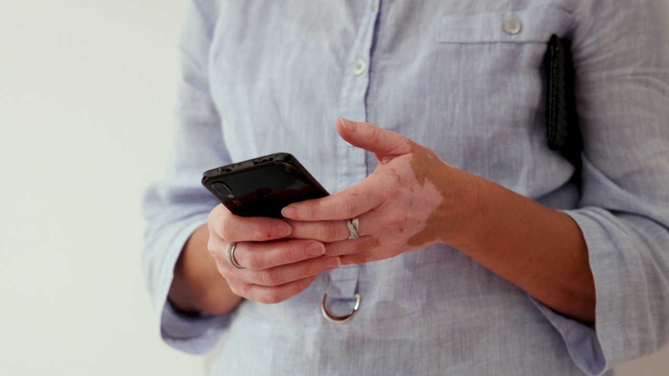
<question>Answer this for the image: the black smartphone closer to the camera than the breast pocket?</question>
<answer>yes</answer>
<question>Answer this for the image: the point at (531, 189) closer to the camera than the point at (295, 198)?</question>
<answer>no</answer>
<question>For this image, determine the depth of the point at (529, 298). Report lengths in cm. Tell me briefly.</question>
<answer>The depth is 55.9 centimeters.</answer>
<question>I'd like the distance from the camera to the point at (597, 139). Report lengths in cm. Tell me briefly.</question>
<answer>Its depth is about 55.1 centimeters.</answer>
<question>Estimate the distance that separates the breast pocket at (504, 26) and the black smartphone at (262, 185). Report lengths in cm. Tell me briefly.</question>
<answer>~26.7 centimeters</answer>
